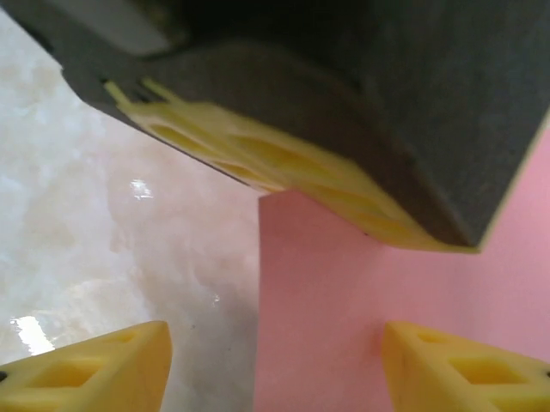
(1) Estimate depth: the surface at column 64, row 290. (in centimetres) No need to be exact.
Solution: Roughly 13 cm
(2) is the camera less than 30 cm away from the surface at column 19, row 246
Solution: Yes
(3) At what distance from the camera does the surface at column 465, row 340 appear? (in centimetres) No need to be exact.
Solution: Roughly 8 cm
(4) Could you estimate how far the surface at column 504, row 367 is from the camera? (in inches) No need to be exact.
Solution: Roughly 3 in
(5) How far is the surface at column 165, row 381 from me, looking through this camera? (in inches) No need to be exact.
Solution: Roughly 4 in
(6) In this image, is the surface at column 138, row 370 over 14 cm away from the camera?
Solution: No
